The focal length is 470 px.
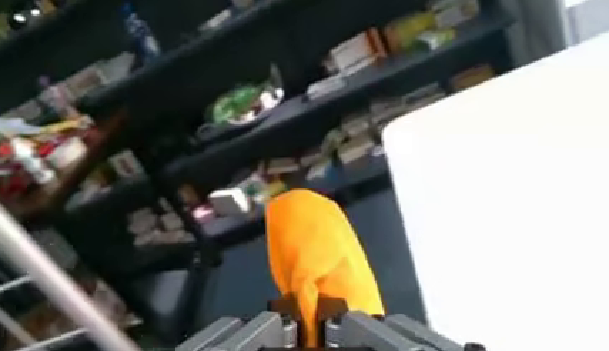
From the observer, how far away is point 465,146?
0.513 meters

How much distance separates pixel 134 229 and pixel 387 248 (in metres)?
1.245

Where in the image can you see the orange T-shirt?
(311,253)

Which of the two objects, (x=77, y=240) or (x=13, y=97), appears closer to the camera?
(x=77, y=240)

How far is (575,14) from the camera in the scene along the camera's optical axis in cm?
141.8

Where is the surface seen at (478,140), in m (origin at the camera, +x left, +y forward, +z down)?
(-0.183, 0.510, -0.036)

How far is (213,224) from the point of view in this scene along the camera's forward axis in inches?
78.65

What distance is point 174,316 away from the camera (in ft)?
5.801

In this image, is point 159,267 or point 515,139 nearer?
point 515,139

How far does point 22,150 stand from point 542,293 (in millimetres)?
1347

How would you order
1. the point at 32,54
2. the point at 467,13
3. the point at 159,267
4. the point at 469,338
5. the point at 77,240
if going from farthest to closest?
the point at 159,267 → the point at 32,54 → the point at 467,13 → the point at 77,240 → the point at 469,338

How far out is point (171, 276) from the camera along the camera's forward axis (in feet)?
6.485

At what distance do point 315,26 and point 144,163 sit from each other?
2.635 feet

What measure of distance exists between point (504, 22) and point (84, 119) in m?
1.397

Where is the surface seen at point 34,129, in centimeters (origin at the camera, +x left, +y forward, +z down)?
(87.4, 147.8, -15.0)

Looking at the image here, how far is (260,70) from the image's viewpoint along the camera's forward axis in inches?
72.78

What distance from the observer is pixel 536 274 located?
349 millimetres

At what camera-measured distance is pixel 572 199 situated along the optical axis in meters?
0.392
